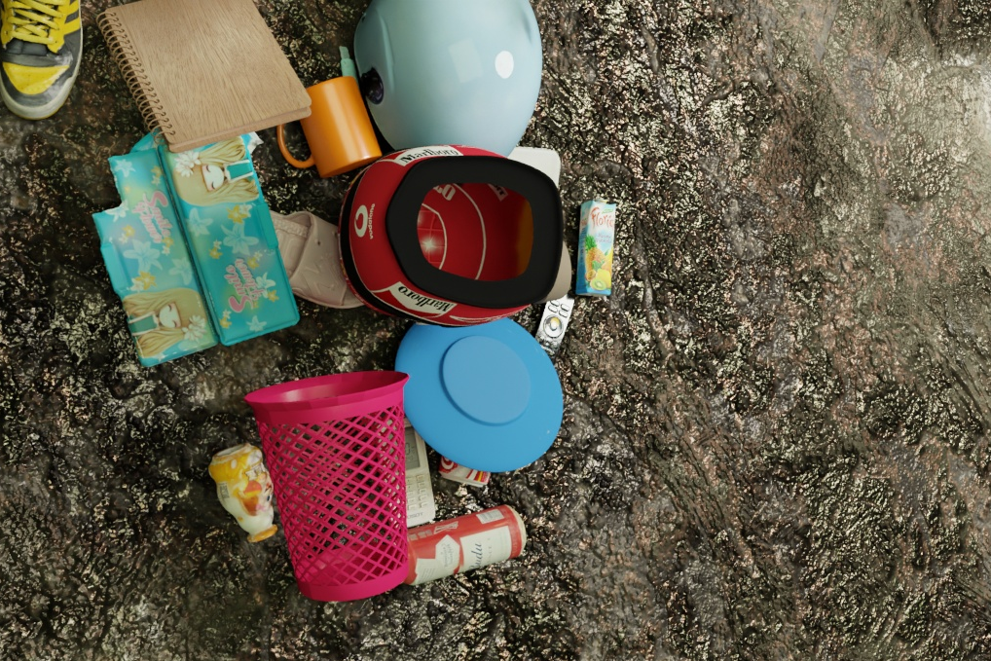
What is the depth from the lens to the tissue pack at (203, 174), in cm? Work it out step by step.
Edges: (131, 150), (249, 153)
True size parallel to the image plane ≈ 13.2 cm
Size in pixels = √((249 - 131)² + (153 - 150)²) = 118 px
Focal length ≈ 890 px
Distance = focal length × true size / size in pixels = 890 × 13.2 / 118 = 99.6 cm
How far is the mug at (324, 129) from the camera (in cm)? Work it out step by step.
Edges: (278, 147), (368, 114)
True size parallel to the image plane ≈ 11.2 cm
Size in pixels = √((368 - 278)² + (147 - 114)²) = 96 px
Distance = focal length × true size / size in pixels = 890 × 11.2 / 96 = 103.8 cm
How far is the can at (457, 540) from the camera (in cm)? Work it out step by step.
Edges: (408, 558), (524, 526)
True size parallel to the image plane ≈ 14.9 cm
Size in pixels = √((524 - 408)² + (558 - 526)²) = 120 px
Distance = focal length × true size / size in pixels = 890 × 14.9 / 120 = 110.5 cm
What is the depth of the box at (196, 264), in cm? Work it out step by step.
Edges: (155, 132), (217, 344)
True size parallel to the image plane ≈ 23.8 cm
Size in pixels = √((217 - 155)² + (344 - 132)²) = 221 px
Distance = focal length × true size / size in pixels = 890 × 23.8 / 221 = 95.8 cm
